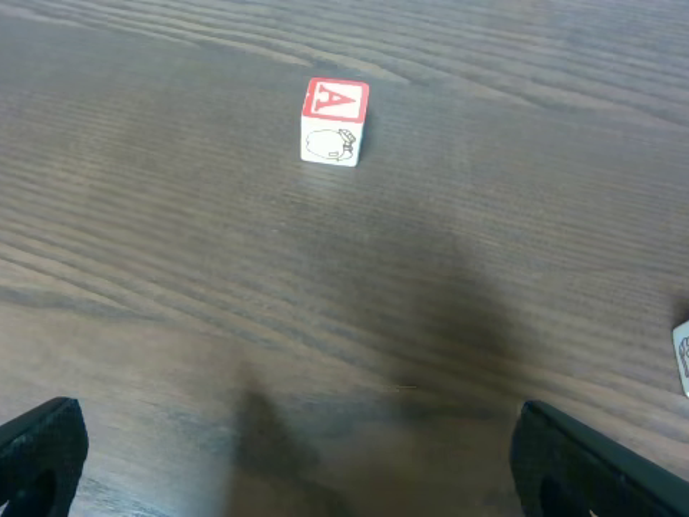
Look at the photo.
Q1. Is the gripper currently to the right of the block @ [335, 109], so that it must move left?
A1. No.

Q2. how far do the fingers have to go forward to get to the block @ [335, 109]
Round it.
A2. About 16 cm.

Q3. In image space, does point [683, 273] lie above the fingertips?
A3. Yes.

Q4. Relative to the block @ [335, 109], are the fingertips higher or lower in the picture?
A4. Lower.

